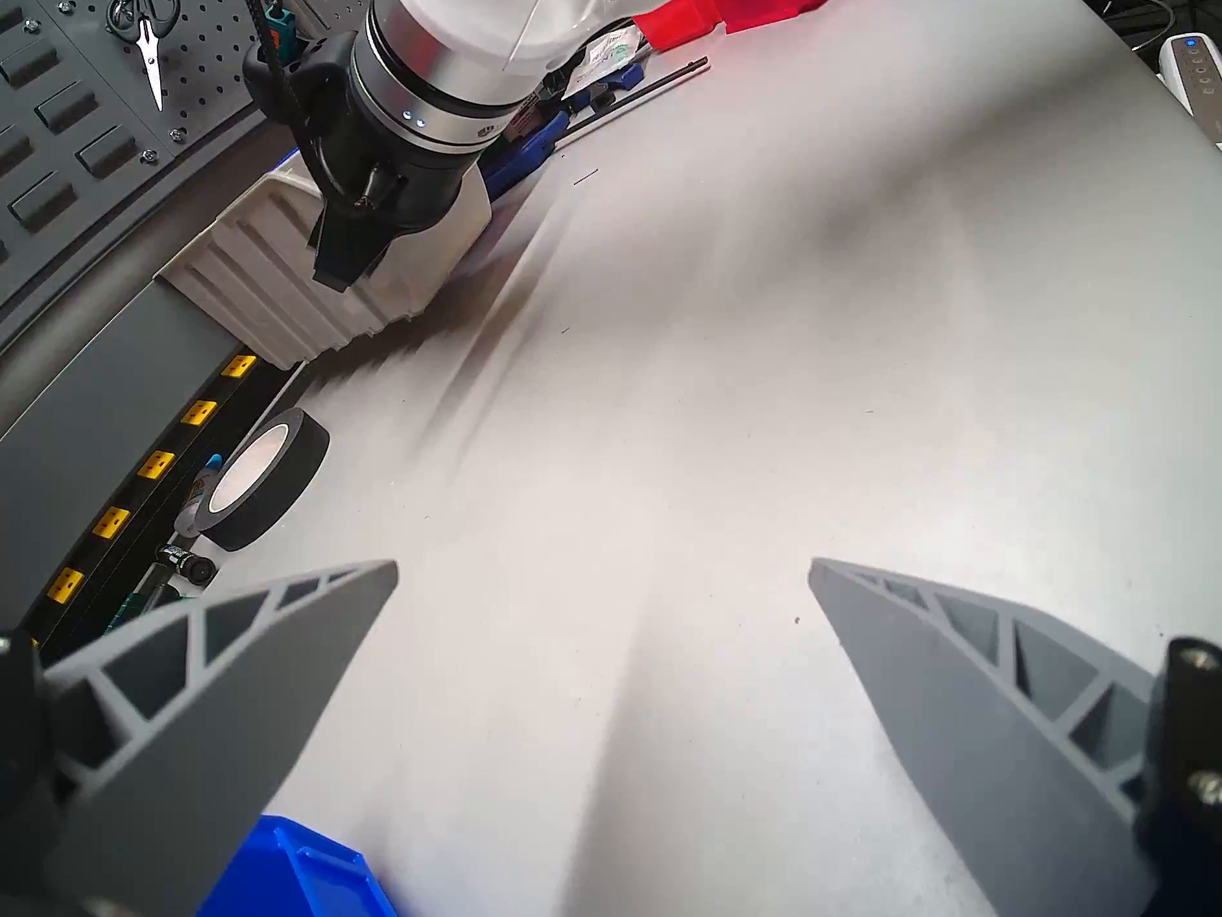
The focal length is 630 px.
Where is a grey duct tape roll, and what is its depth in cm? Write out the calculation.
Position in the image: (263, 479)
Edges: (211, 539), (313, 420)
Apparent size = sqrt((313 - 211)^2 + (539 - 420)^2) = 157 px
True size ≈ 10.4 cm
Depth = focal length * true size / apparent size = 630 * 10.4 / 157 = 41.7 cm
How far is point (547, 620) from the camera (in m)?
0.209
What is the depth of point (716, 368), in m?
0.252
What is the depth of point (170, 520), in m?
0.520
